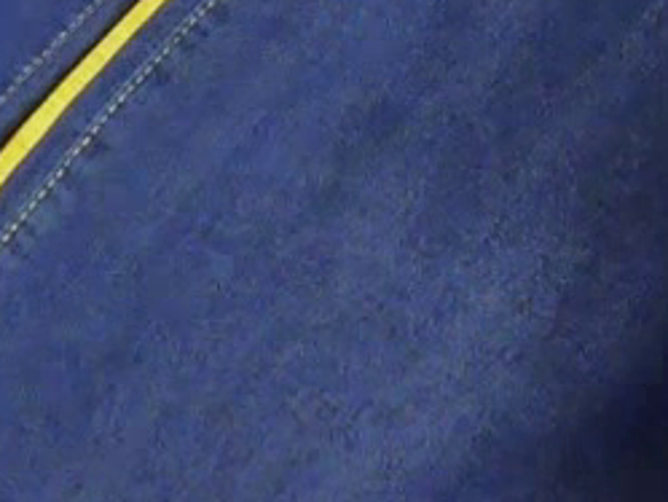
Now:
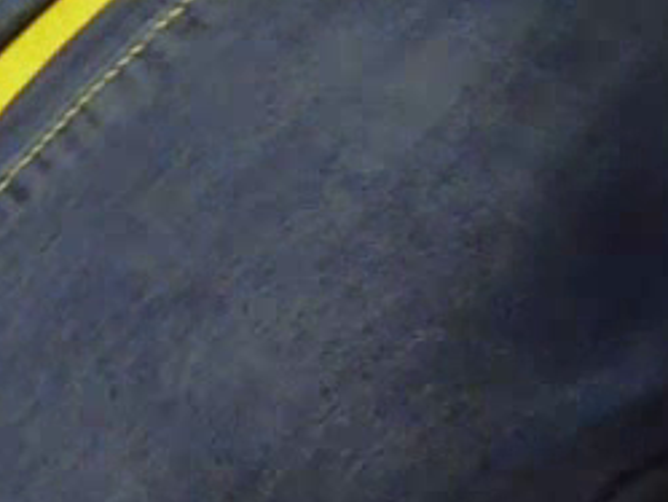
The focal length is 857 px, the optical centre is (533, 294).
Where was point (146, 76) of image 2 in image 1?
[67, 192]
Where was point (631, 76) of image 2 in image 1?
[416, 119]
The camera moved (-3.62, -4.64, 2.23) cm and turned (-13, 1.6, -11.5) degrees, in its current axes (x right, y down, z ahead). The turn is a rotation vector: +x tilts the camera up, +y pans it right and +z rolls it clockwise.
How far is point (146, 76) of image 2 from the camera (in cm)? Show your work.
Same point in image 1: (67, 192)
Lens distortion: too large to triangulate
Estimated depth ≈ 15.6 cm
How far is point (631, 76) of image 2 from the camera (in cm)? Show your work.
Same point in image 1: (416, 119)
Lens distortion: too large to triangulate
Estimated depth ≈ 15.3 cm
